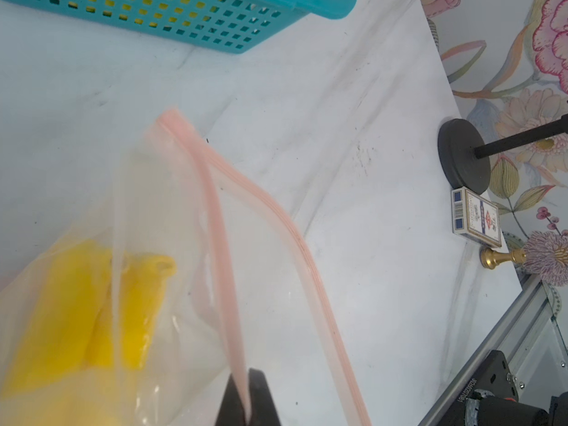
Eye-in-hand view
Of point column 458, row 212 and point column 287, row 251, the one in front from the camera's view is point column 287, row 251.
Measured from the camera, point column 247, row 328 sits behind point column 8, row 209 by 8 cm.
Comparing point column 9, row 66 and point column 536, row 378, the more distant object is point column 536, row 378.
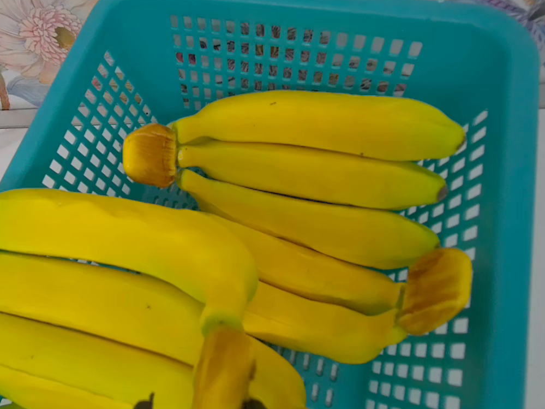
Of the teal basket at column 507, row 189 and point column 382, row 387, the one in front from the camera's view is the teal basket at column 507, row 189.
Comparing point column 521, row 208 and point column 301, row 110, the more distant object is point column 301, row 110.
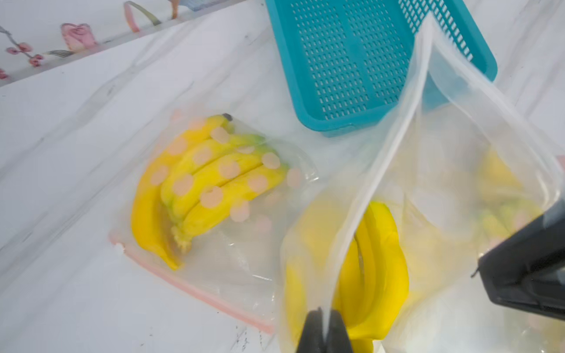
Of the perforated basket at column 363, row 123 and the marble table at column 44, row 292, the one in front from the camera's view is the perforated basket.
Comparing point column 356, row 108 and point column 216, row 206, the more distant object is point column 356, row 108.
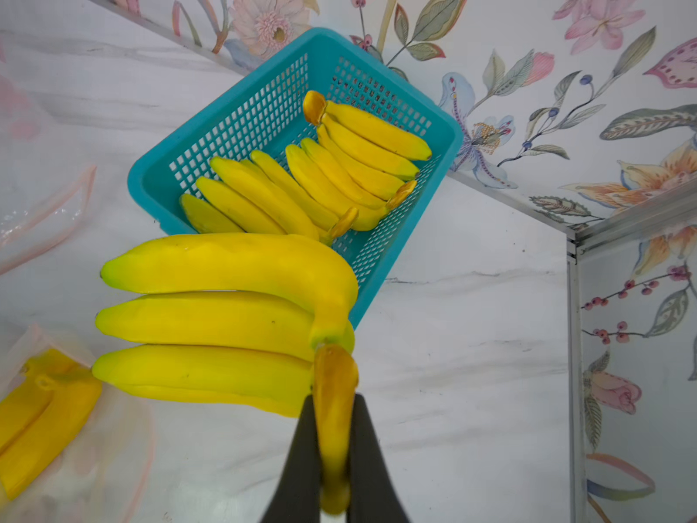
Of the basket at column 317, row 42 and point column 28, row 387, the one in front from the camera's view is point column 28, row 387.
